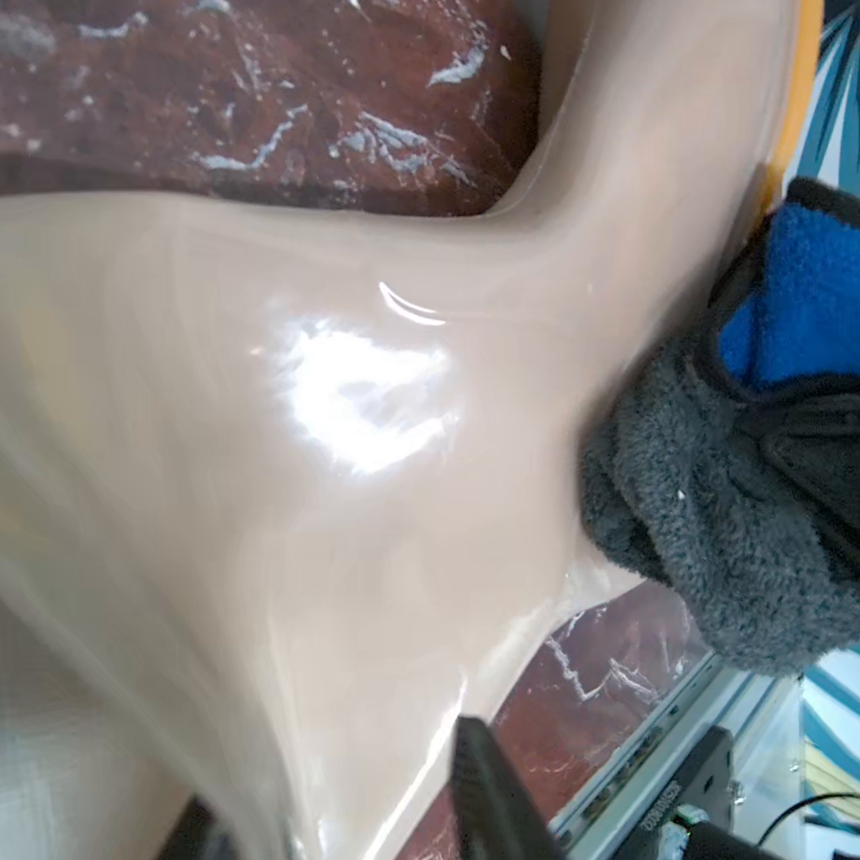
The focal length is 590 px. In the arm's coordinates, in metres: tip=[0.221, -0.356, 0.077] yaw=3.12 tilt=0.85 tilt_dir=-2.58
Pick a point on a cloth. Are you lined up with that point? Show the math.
Cloth: at (716, 506)
Where the gripper would land if it went straight down: (175, 631)
Offset right in the image ≈ 0.135 m
Offset up in the image ≈ 0.020 m
Image right, in the arm's axes = (cos(yaw), sin(yaw)) = (cos(3.12), sin(3.12)) = (-1.000, 0.022)
Image up, in the arm's axes = (-sin(yaw), cos(yaw)) = (-0.022, -1.000)
Move = offset right · image right + offset up · image up = 0.135 · (-1.000, 0.022) + 0.020 · (-0.022, -1.000) = (-0.135, -0.017) m
Target = tip + move = (0.221, -0.356) + (-0.135, -0.017) = (0.086, -0.373) m
Distance to move = √((-0.135)² + (-0.017)²) = 0.136 m
Lined up (within 0.02 m)? 0.136 ≥ 0.02, so no
